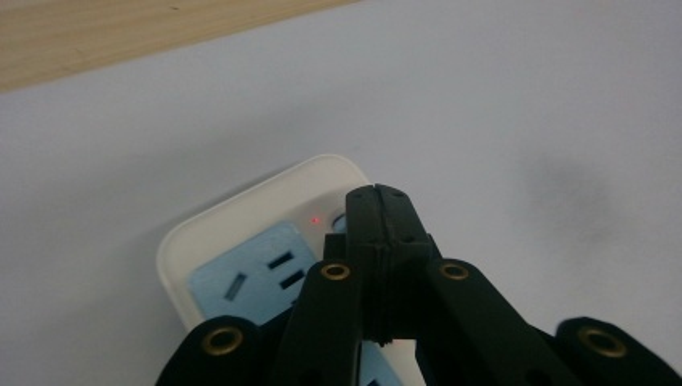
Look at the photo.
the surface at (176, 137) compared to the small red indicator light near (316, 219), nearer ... small red indicator light near (316, 219)
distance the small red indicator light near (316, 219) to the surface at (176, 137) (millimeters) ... 77
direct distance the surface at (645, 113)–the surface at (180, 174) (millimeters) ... 272
